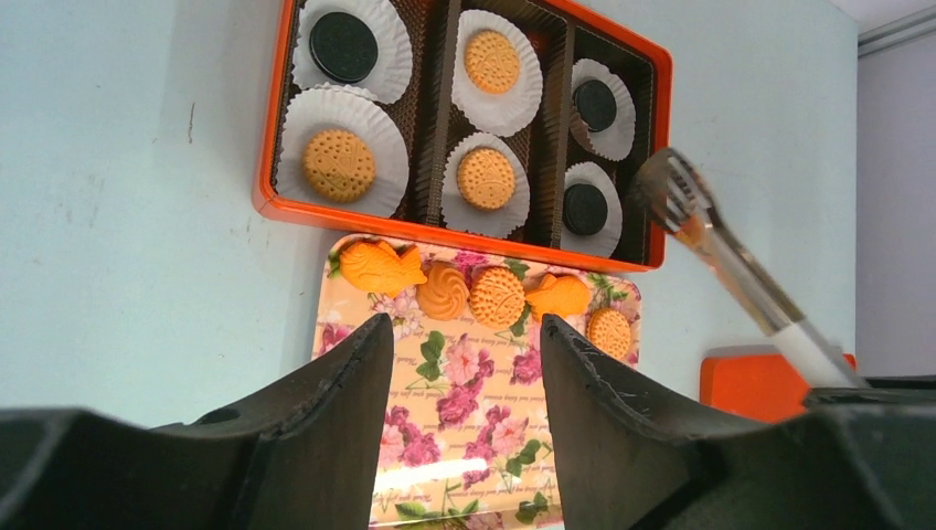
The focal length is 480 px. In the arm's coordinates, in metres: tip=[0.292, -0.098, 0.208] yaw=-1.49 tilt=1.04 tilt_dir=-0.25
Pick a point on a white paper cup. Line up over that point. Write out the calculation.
White paper cup: pixel (498, 113)
Spot straight below the gripper: (328, 313)
Error right in the picture ≈ 0.131 m
Error up in the picture ≈ 0.160 m
Picture right, in the arm's axes = (cos(yaw), sin(yaw)) = (cos(-1.49), sin(-1.49)) = (0.081, -0.997)
Picture up, in the arm's axes = (-sin(yaw), cos(yaw)) = (0.997, 0.081)
Move = error right × picture right + error up × picture up = 0.131 × (0.081, -0.997) + 0.160 × (0.997, 0.081) = (0.170, -0.118) m
Target = tip + move = (0.292, -0.098) + (0.170, -0.118) = (0.462, -0.216) m
Length of the move = √(0.170² + (-0.118)²) = 0.207 m
Already lined up (within 0.02 m)? 0.207 ≥ 0.02, so no
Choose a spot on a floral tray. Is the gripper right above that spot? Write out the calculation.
Floral tray: pixel (466, 469)
Spot straight below the gripper: (328, 313)
Error right in the picture ≈ 0.107 m
Error up in the picture ≈ -0.122 m
Picture right, in the arm's axes = (cos(yaw), sin(yaw)) = (cos(-1.49), sin(-1.49)) = (0.081, -0.997)
Picture up, in the arm's axes = (-sin(yaw), cos(yaw)) = (0.997, 0.081)
Move = error right × picture right + error up × picture up = 0.107 × (0.081, -0.997) + (-0.122) × (0.997, 0.081) = (-0.113, -0.117) m
Target = tip + move = (0.292, -0.098) + (-0.113, -0.117) = (0.179, -0.215) m
Length of the move = √((-0.113)² + (-0.117)²) = 0.163 m
Lined up (within 0.02 m)? 0.163 ≥ 0.02, so no
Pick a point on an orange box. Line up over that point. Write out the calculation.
Orange box: pixel (570, 32)
Spot straight below the gripper: (328, 313)
Error right in the picture ≈ 0.178 m
Error up in the picture ≈ 0.222 m
Picture right, in the arm's axes = (cos(yaw), sin(yaw)) = (cos(-1.49), sin(-1.49)) = (0.081, -0.997)
Picture up, in the arm's axes = (-sin(yaw), cos(yaw)) = (0.997, 0.081)
Move = error right × picture right + error up × picture up = 0.178 × (0.081, -0.997) + 0.222 × (0.997, 0.081) = (0.236, -0.159) m
Target = tip + move = (0.292, -0.098) + (0.236, -0.159) = (0.528, -0.257) m
Length of the move = √(0.236² + (-0.159)²) = 0.285 m
Already lined up (within 0.02 m)? 0.285 ≥ 0.02, so no
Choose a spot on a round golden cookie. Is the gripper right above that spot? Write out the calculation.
Round golden cookie: pixel (339, 170)
Spot straight below the gripper: (328, 313)
Error right in the picture ≈ 0.003 m
Error up in the picture ≈ 0.095 m
Picture right, in the arm's axes = (cos(yaw), sin(yaw)) = (cos(-1.49), sin(-1.49)) = (0.081, -0.997)
Picture up, in the arm's axes = (-sin(yaw), cos(yaw)) = (0.997, 0.081)
Move = error right × picture right + error up × picture up = 0.003 × (0.081, -0.997) + 0.095 × (0.997, 0.081) = (0.095, 0.005) m
Target = tip + move = (0.292, -0.098) + (0.095, 0.005) = (0.387, -0.093) m
Length of the move = √(0.095² + 0.005²) = 0.095 m
Lined up (within 0.02 m)? 0.095 ≥ 0.02, so no
